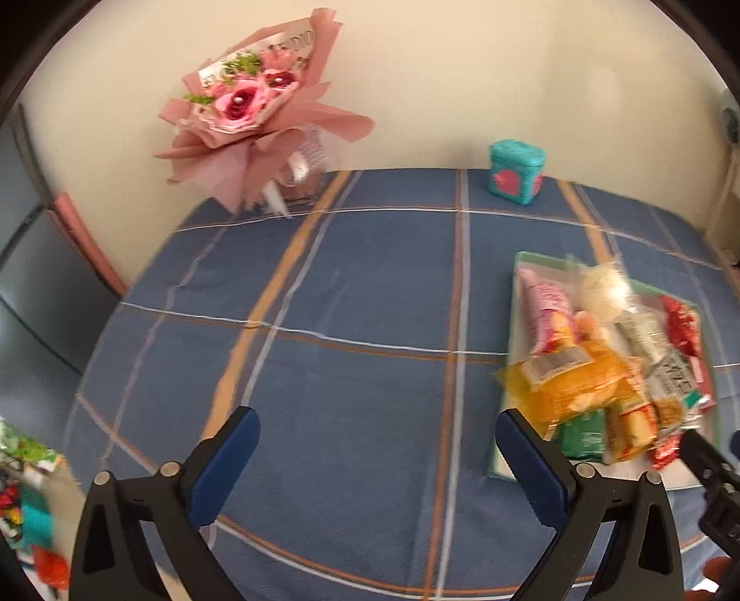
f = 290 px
Which is farther out, point [243, 377] or the teal box @ [516, 171]? Answer in a sentence.
Answer:
The farther one is the teal box @ [516, 171].
How far is point [242, 178] located from point [163, 310]? Tell me briefly.
Answer:
About 24.6 cm apart.
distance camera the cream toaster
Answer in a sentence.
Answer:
I don't see a cream toaster.
Where in the image do you see a yellow pack, and how far from the camera (in centimetres)?
Answer:
[574, 384], 14.9 cm
Estimate the camera's range to the pink bouquet. Tell me briefly.
Answer:
Looks like 25.8 cm.
is point [474, 529] nearer to camera compared to point [227, 363]
(Y/N)
Answer:
Y
